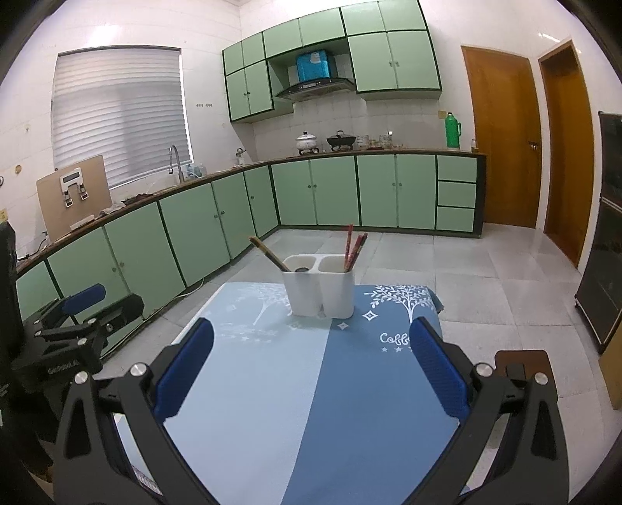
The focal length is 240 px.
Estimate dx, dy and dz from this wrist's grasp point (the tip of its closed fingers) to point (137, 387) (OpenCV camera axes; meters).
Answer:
(-0.060, 0.009, -0.074)

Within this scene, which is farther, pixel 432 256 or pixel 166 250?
pixel 432 256

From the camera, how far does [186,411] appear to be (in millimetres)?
306

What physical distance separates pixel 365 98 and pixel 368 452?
2600 mm

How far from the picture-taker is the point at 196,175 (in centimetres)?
211.2

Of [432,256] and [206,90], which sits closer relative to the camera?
[432,256]

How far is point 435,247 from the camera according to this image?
181.3 cm

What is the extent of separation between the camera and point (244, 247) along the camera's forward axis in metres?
2.155

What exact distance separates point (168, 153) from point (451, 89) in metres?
2.911

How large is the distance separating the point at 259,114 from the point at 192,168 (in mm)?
975

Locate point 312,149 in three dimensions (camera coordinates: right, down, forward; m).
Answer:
(0.005, -1.122, 2.393)

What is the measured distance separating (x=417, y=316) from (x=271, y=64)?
2.824 metres

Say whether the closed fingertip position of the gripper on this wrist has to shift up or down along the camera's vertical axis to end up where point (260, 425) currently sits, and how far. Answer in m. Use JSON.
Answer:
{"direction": "down", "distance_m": 0.227}

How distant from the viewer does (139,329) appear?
1.261 metres

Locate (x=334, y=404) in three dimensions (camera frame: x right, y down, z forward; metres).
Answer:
(0.036, 0.235, 0.318)

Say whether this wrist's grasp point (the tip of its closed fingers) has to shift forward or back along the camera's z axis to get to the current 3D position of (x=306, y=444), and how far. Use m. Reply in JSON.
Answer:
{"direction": "forward", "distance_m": 0.128}

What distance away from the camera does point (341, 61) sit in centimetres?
201.5

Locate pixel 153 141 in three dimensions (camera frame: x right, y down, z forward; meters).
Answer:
(-1.455, -1.030, 1.651)

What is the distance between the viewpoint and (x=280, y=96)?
2.115 metres

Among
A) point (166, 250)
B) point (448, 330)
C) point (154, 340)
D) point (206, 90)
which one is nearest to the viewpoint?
point (448, 330)

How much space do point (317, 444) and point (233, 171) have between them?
2.074 meters

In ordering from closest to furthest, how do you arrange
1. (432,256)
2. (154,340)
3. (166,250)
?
(154,340) → (166,250) → (432,256)

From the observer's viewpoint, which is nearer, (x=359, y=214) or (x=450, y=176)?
(x=450, y=176)

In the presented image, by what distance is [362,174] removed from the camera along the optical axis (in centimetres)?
206.8

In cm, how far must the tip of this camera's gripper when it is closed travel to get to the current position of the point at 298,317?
41.3

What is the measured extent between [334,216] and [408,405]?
2.188 metres

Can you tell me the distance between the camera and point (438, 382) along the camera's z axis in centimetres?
8.0
